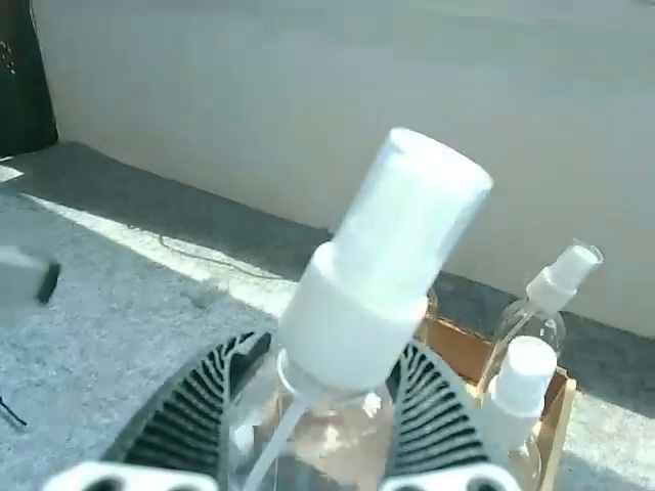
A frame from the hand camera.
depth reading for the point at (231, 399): 10cm.
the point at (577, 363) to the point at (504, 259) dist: 11cm.
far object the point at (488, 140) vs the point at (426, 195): The point at (488, 140).
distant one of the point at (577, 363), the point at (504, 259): The point at (504, 259).
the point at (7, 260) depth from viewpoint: 13cm.
